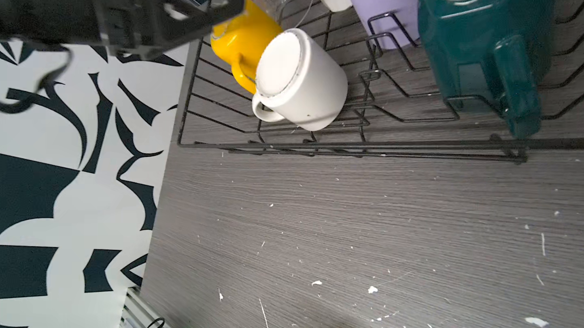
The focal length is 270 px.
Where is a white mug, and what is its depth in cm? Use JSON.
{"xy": [300, 78], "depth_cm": 27.4}
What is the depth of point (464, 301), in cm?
24.3
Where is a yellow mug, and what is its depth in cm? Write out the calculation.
Position in the image: (241, 39)
Edge pixels: (229, 64), (274, 20)
Apparent span = √((274 - 229)² + (64 - 20)²) = 63 px
Real span ≈ 8.2 cm
Depth = focal length × real span / apparent span = 270 × 8.2 / 63 = 35.1 cm
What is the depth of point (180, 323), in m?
0.525
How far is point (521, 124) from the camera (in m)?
0.183
